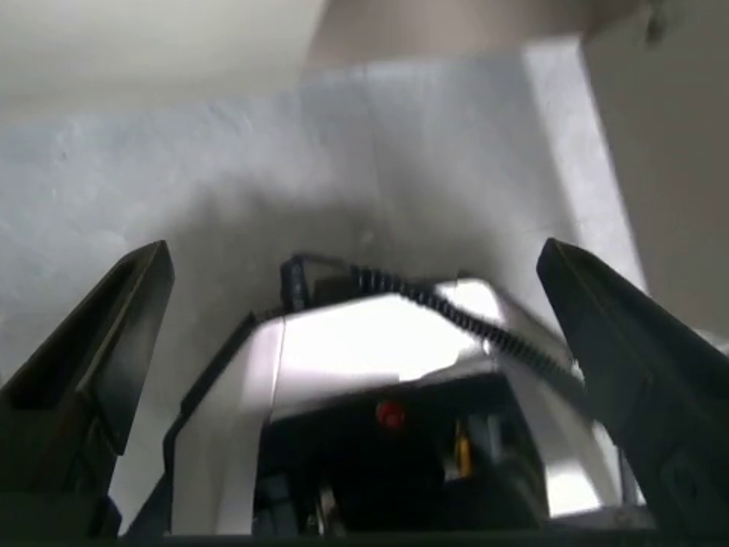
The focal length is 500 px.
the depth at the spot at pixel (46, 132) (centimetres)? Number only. 59.3
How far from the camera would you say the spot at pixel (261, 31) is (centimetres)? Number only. 40.8
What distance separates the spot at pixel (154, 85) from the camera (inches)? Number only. 19.5
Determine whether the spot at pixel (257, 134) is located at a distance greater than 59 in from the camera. No
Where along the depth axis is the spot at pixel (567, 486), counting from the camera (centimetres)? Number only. 55.7
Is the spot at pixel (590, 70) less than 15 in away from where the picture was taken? No
